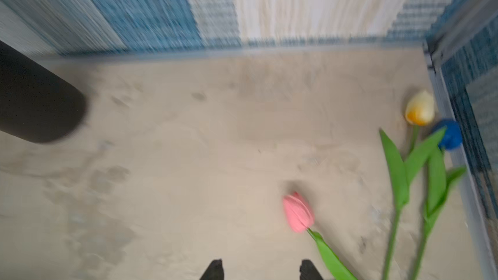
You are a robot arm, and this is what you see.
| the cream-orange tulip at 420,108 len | 0.05 m |
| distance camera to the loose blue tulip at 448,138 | 0.26 m |
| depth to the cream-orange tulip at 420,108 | 0.27 m |
